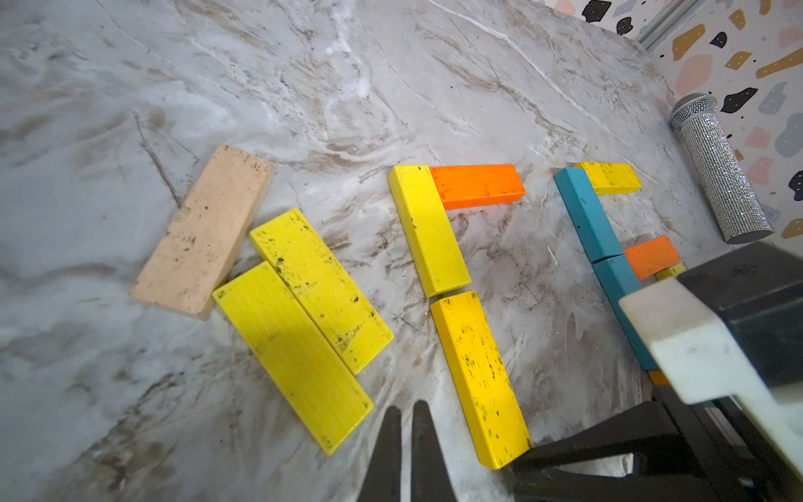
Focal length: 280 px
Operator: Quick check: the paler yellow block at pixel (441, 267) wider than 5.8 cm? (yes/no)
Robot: No
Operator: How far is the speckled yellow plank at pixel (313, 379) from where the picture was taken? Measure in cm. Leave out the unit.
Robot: 13.5
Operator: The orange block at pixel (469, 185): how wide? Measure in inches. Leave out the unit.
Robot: 1.2
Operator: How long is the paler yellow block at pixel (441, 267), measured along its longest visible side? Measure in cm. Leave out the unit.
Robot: 8.8
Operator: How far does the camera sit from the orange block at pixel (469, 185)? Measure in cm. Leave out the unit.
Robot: 21.8
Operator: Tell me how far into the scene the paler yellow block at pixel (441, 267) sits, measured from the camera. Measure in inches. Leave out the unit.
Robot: 7.1
